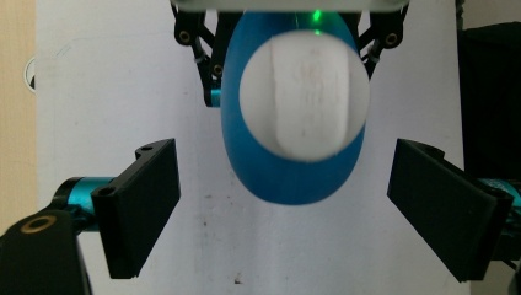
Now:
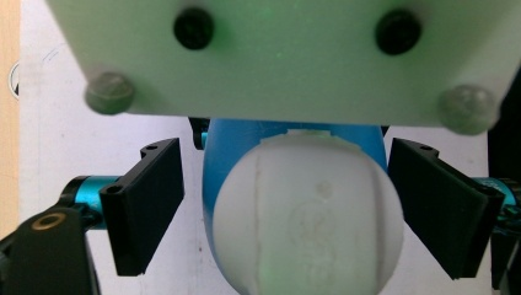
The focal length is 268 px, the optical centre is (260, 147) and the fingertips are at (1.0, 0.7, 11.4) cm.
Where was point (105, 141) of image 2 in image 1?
[115, 128]
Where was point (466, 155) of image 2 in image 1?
[442, 129]
